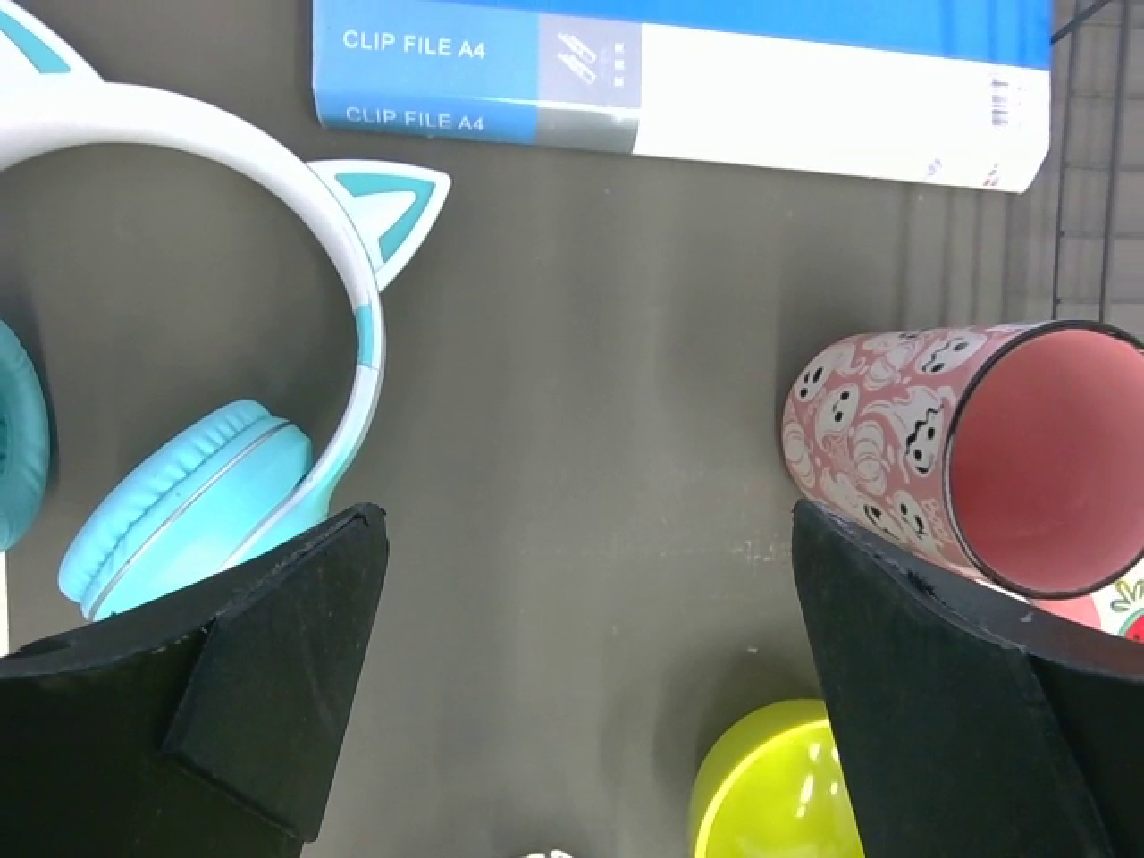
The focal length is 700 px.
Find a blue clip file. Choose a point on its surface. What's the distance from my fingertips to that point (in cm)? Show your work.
Where the fingertips would meet: pixel (585, 520), depth ≈ 14.9 cm
Blue clip file: pixel (680, 72), depth ≈ 28.6 cm
Forward = object depth − fingertip depth = 28.6 − 14.9 = 13.7 cm
Right of the fingertips ≈ 4.0 cm
Down from the fingertips ≈ -16.7 cm
Straight-line distance = √(forward² + right² + down²) = √(13.7² + 4.0² + (-16.7)²) = 22.0 cm
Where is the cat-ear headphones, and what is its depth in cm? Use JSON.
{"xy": [213, 485], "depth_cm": 21.8}
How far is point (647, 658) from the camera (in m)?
0.32
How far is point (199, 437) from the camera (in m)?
0.22
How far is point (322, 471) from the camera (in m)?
0.25
